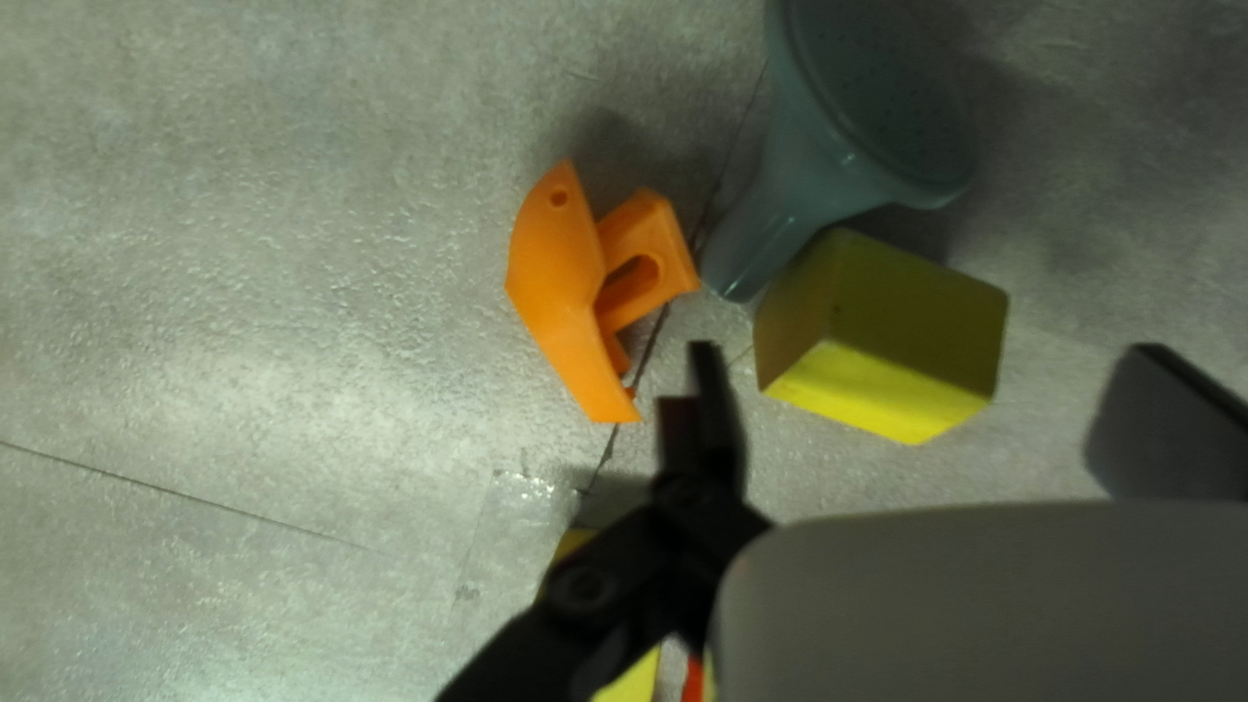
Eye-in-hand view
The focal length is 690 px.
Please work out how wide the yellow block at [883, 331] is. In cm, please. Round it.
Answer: Around 5 centimetres, I'd say.
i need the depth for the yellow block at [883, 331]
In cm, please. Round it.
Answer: Somewhere near 14 centimetres.
